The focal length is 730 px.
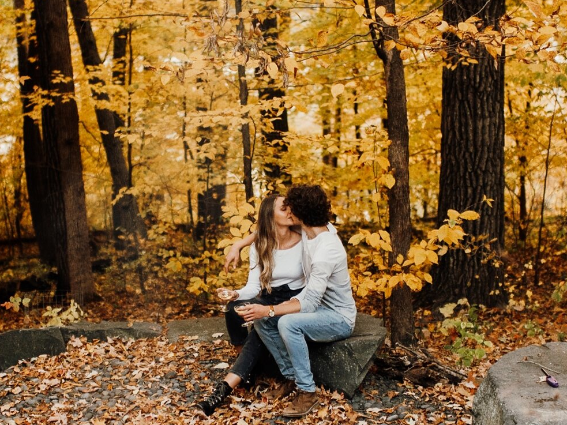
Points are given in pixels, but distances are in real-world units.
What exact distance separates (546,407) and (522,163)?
7.00m

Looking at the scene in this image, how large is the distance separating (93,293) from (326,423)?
19.3 ft

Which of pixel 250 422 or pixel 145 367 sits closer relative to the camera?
pixel 250 422

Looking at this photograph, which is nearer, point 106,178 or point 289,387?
point 289,387

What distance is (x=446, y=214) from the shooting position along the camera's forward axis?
764 centimetres

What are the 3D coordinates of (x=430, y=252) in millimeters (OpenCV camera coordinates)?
(1099, 307, 5497)

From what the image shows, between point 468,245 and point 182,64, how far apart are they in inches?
136

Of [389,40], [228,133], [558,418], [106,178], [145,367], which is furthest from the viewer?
[106,178]

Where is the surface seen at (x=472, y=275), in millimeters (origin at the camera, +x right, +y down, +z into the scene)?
(1974, 663, 7648)

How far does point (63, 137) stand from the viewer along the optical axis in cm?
880

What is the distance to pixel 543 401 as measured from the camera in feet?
13.4

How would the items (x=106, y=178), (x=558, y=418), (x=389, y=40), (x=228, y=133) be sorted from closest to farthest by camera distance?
(x=558, y=418) → (x=389, y=40) → (x=228, y=133) → (x=106, y=178)

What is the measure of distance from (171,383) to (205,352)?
69cm

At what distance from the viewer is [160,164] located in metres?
11.5

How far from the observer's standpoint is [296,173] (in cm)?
889

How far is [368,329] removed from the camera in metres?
5.71

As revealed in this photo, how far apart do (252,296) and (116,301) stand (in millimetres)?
5967

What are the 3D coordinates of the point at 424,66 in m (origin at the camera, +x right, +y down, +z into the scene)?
(1.69, -1.75, 8.99)

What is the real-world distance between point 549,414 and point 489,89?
423 centimetres

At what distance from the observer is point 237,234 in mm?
6662

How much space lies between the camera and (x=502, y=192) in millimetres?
7583

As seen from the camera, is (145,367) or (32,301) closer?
(145,367)

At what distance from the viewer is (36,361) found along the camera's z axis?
21.9 feet
